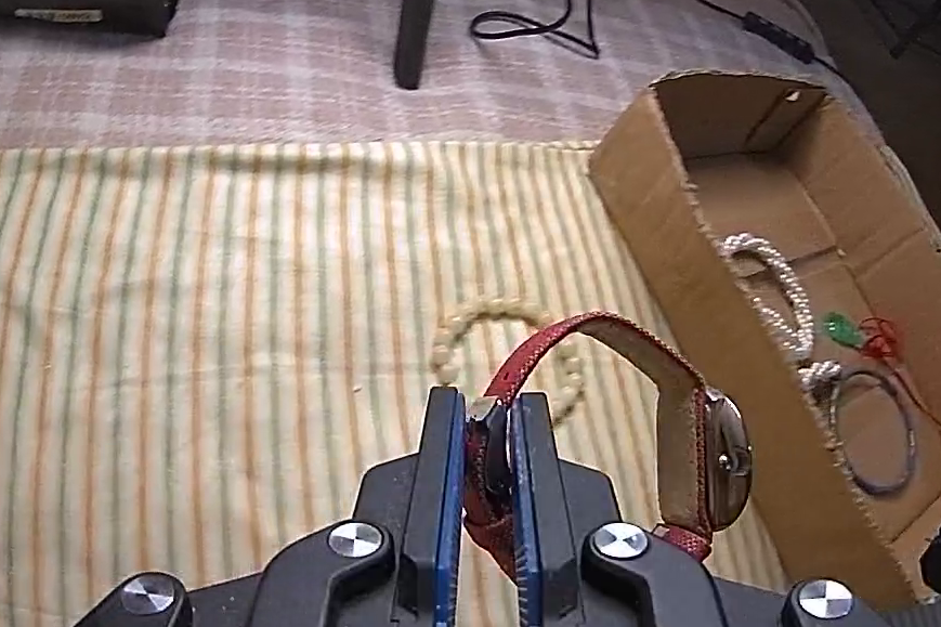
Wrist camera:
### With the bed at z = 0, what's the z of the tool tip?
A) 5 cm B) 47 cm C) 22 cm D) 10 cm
D) 10 cm

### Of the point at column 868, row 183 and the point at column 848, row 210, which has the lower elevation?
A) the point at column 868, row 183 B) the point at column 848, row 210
B) the point at column 848, row 210

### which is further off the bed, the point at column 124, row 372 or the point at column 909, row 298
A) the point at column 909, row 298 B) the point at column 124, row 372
A) the point at column 909, row 298

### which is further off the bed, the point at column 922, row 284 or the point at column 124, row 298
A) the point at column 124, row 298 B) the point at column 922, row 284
B) the point at column 922, row 284

